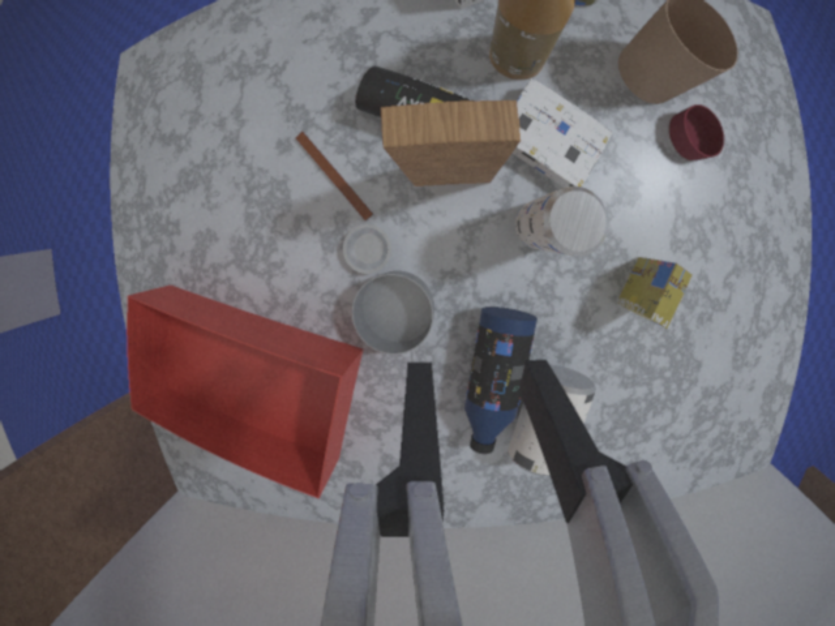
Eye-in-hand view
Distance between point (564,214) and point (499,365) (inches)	6.5 in
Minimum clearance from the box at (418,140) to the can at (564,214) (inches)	1.6 in
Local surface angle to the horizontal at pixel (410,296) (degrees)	0°
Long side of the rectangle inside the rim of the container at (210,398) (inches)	11.6 in
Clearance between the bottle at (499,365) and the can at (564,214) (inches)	2.7 in
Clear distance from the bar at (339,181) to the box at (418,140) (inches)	2.1 in
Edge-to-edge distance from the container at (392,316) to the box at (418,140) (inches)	3.7 in
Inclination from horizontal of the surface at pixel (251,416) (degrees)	1°
